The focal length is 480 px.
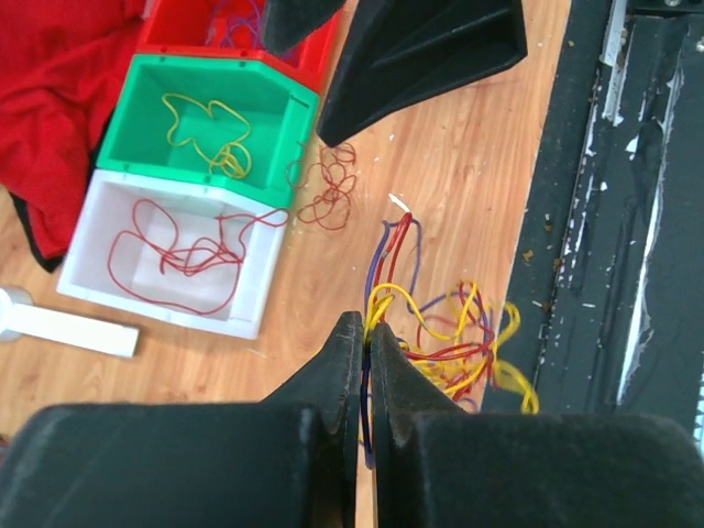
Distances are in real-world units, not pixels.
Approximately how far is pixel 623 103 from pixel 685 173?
0.267ft

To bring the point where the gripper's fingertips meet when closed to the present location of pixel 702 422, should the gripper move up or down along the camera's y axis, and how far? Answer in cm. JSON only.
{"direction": "down", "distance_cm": 10.0}

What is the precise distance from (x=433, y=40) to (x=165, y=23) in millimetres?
424

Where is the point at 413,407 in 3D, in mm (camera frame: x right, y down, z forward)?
(10, 24, 80)

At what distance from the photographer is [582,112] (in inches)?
16.73

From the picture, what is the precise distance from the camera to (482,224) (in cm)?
42.3

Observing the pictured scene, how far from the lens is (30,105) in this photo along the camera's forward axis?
51.3 centimetres

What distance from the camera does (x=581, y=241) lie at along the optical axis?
1.307 ft

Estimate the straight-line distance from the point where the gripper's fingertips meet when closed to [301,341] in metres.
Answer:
0.306

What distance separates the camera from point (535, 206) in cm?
42.2

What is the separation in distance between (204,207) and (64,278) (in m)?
0.139

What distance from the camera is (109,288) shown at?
18.15 inches

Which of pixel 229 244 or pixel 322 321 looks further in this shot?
pixel 229 244

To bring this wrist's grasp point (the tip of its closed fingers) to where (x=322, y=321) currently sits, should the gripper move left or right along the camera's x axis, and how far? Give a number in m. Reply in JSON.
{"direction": "left", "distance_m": 0.032}

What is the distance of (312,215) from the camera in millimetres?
469

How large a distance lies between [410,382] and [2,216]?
2.155 ft

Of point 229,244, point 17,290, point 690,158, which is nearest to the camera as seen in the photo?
point 690,158

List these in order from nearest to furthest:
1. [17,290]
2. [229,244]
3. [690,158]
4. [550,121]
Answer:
[690,158] → [550,121] → [229,244] → [17,290]

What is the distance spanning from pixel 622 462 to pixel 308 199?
454 mm

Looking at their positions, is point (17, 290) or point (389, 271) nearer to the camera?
point (389, 271)

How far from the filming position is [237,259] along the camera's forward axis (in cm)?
47.7

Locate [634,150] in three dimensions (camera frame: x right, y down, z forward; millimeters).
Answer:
(244, -98, 399)

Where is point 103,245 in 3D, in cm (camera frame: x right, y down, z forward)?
(-23.8, -1.7, 46.2)

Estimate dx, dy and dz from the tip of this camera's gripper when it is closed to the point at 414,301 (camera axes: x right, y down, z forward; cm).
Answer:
(5.1, 1.4, 27.5)

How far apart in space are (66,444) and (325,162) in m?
0.459

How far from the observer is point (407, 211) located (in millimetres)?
444

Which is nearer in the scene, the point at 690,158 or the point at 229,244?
the point at 690,158
